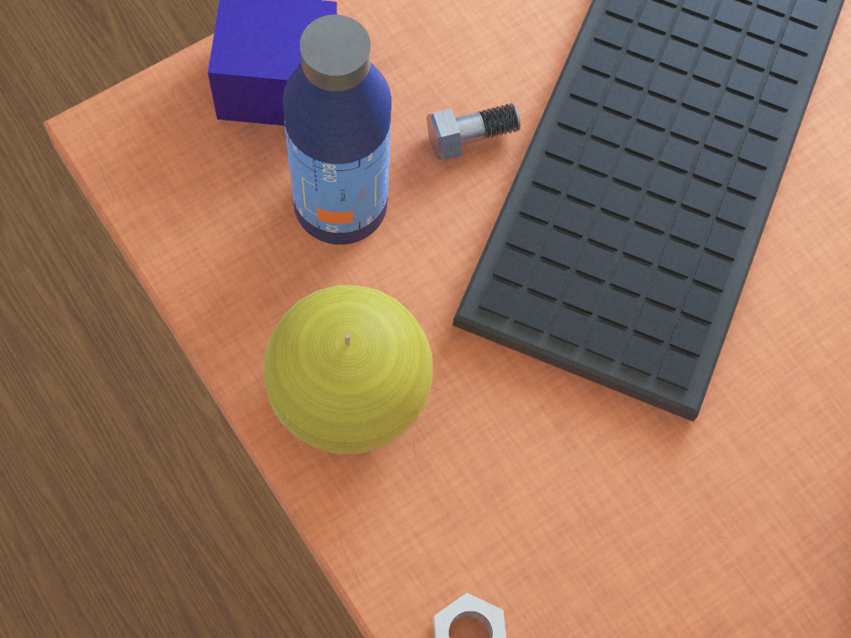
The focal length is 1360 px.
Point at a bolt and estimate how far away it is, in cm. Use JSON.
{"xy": [469, 128], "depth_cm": 71.4}
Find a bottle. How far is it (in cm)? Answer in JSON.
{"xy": [337, 133], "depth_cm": 60.4}
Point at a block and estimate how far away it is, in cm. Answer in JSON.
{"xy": [258, 55], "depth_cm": 69.2}
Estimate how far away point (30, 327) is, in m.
1.403
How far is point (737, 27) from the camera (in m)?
0.747
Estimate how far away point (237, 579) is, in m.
1.320
